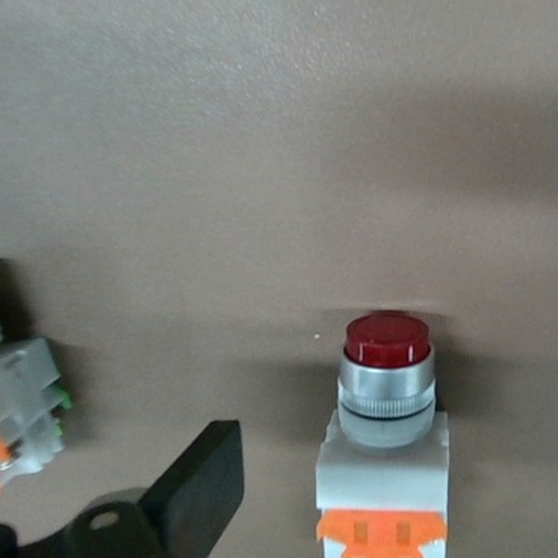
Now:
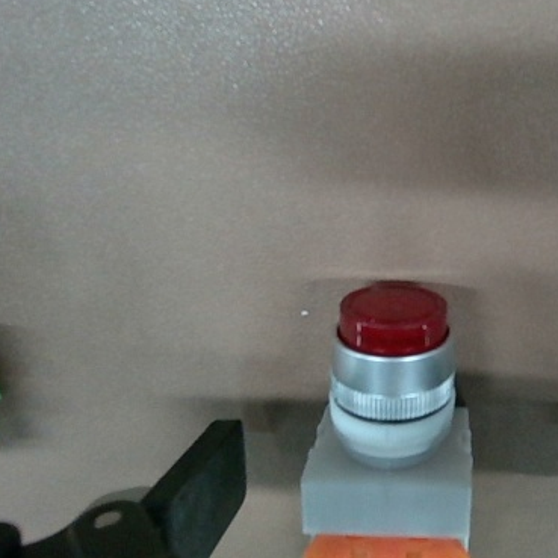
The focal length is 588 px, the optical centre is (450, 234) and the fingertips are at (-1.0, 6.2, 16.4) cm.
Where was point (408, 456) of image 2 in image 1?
[399, 446]
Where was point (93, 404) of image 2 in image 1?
[145, 410]
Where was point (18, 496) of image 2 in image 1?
[83, 486]
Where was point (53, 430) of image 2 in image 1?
[112, 432]
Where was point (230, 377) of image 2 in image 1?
[258, 386]
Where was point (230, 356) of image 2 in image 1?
[258, 369]
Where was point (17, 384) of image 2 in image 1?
[85, 395]
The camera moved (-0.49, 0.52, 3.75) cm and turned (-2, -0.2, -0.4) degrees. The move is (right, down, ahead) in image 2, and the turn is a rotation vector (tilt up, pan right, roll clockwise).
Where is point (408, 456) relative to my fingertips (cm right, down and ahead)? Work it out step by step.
Match in image 1: (399, 446)
Lens distortion: small
Corrected for the turn = (399, 446) rotated by (2, 0.2, 0.4) degrees = (400, 423)
Disparity in y = 423 - 456 = -33 px
Pixels from centre = 423 - 234 = 189 px
Depth = (focal length × move down - pixels from centre × move ahead) / disparity = (588 × 0.52 - 189 × 3.75) / (-33) = (305.76 - 708.75) / (-33) = -402.99 / (-33) = 12.2 cm
Right of the camera = (x - centre x) × depth / focal length = (408 - 450) × 12.2 / 588 = -0.9 cm
Down from the camera = (y - centre y) × depth / focal length = (456 - 234) × 12.2 / 588 = 4.6 cm
Offset = (right, down, depth) - fingertips = (-0.9, 4.6, 12.2) - (-1.0, 6.2, 16.4) = (0.1, -1.6, -4.2) cm
Between the fingers? no
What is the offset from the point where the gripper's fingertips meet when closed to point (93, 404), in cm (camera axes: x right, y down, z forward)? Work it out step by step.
Match in image 1: (145, 410)
Lens distortion: small
Corrected for the turn = (145, 410) rotated by (2, 0.2, 0.4) degrees = (149, 385)
Disparity in x = 149 - 93 = 56 px
Pixels from centre = 149 - 450 = -301 px
Depth = (focal length × move right - pixels from centre × move ahead) / disparity = (588 × (-0.49) - (-301) × 3.75) / 56 = (-288.12 - (-1128.75)) / 56 = 840.63 / 56 = 15.0 cm
Right of the camera = (x - centre x) × depth / focal length = (93 - 450) × 15.0 / 588 = -9.1 cm
Down from the camera = (y - centre y) × depth / focal length = (404 - 234) × 15.0 / 588 = 4.3 cm
Offset = (right, down, depth) - fingertips = (-9.1, 4.3, 15.0) - (-1.0, 6.2, 16.4) = (-8.1, -1.9, -1.4) cm
Between the fingers? no
